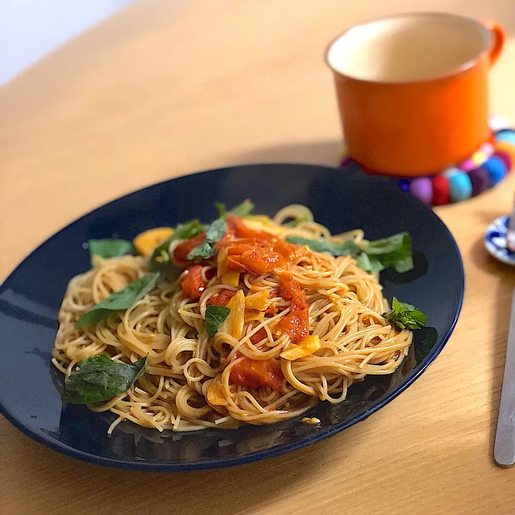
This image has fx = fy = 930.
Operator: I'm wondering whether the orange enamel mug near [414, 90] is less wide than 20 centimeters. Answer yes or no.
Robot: yes
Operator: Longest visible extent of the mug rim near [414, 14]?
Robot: 8.5 centimeters
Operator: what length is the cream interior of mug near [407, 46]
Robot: 8.9 centimeters
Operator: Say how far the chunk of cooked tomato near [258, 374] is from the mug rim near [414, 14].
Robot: 22.8 centimeters
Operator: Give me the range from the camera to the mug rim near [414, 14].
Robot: 50.5 centimeters
